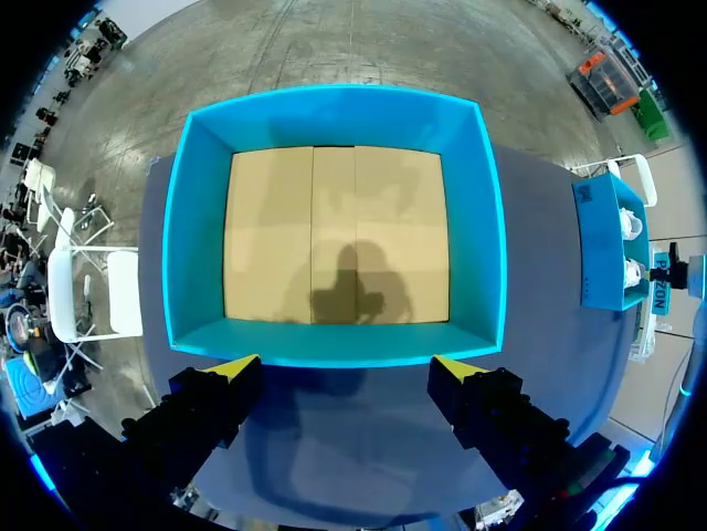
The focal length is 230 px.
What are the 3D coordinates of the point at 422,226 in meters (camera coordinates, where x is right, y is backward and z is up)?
(0.110, -0.338, 0.068)

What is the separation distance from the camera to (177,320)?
0.696 feet

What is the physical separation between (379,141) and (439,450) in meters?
0.582

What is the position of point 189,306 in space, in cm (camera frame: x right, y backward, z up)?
(-20.2, -24.0, -4.5)

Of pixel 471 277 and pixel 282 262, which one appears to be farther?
pixel 282 262

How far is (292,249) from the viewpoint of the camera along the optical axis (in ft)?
1.101

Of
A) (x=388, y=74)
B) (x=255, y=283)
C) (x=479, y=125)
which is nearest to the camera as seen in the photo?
(x=479, y=125)

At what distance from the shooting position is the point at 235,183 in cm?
33.1

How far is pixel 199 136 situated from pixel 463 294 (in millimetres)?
424

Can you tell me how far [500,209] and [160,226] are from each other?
0.541m

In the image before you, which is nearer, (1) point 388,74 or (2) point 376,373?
(2) point 376,373

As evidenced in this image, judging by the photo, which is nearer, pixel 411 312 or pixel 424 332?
pixel 424 332

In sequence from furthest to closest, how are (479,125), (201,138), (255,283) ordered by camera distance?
(255,283), (201,138), (479,125)

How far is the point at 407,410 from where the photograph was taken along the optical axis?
344mm

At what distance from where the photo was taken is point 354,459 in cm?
34.2

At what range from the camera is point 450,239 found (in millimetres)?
336

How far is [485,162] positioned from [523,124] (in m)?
1.723

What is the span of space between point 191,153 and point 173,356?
14.38 inches

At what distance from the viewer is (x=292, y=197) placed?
33.5cm

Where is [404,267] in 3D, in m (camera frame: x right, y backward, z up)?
(0.081, -0.339, 0.005)

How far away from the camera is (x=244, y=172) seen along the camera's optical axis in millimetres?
331

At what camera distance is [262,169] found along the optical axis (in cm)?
33.2

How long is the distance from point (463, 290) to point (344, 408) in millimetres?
267
